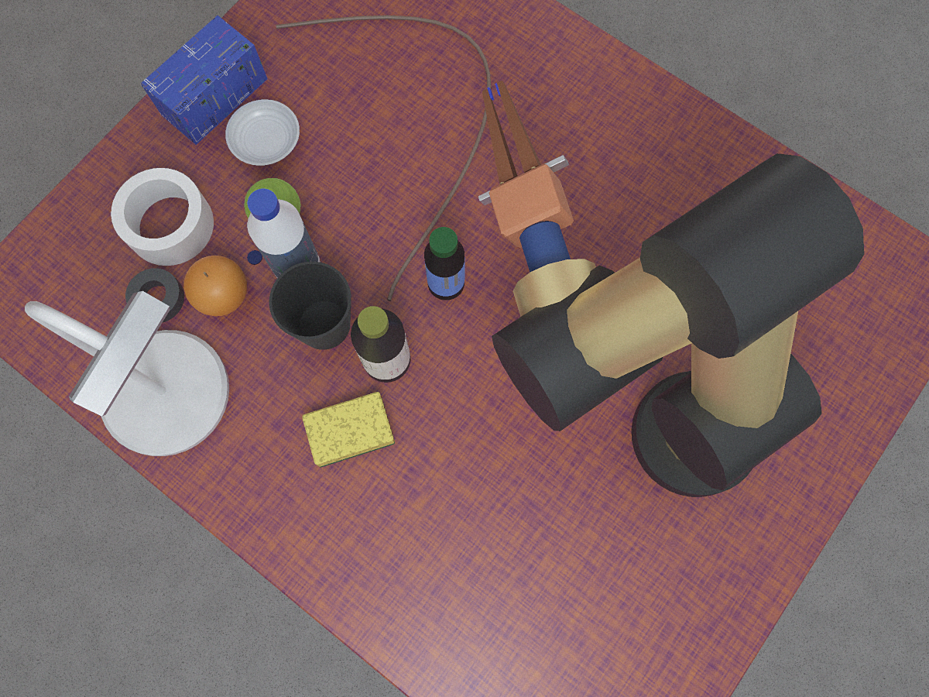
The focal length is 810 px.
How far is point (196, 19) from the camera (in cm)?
184.0
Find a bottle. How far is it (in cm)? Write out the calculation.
Pixel: (444, 264)
Opposite edges: (425, 263), (464, 263)
Apparent size = 464 - 425 = 39 px
Real size ≈ 4.2 cm
Depth = focal length · real size / apparent size = 810 · 4.2 / 39 = 87.2 cm
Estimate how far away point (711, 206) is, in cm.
57.2
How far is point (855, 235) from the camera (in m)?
0.56
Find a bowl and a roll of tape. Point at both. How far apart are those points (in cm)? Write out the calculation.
Bowl: at (262, 132), depth ≈ 102.7 cm
Roll of tape: at (150, 193), depth ≈ 98.5 cm
Difference in the image plane ≈ 15.3 cm
Depth difference = 102.7 - 98.5 = 4.2 cm
Distance = √(difference in the image plane² + depth difference²) = √(15.3² + 4.2²) = 15.9 cm
